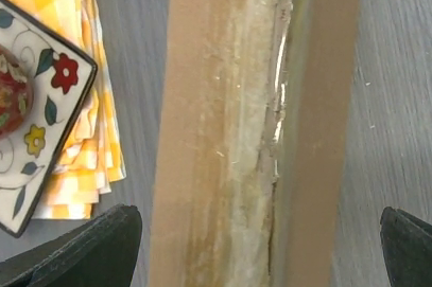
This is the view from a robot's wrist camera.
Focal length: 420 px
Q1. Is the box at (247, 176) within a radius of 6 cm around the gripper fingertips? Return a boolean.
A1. true

